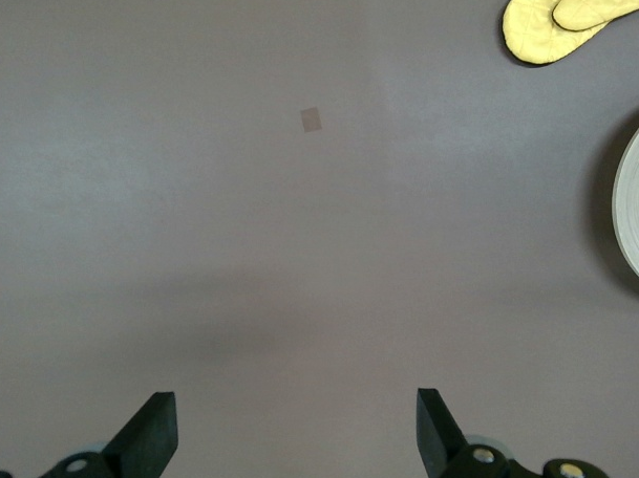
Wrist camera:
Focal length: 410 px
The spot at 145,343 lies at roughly 59.6 centimeters from the camera.
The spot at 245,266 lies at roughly 57.5 centimeters from the camera.
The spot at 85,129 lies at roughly 56.5 centimeters from the camera.
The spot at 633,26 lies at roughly 51.6 centimeters from the camera.
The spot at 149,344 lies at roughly 59.6 centimeters from the camera.
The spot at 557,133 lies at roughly 53.5 centimeters from the camera.
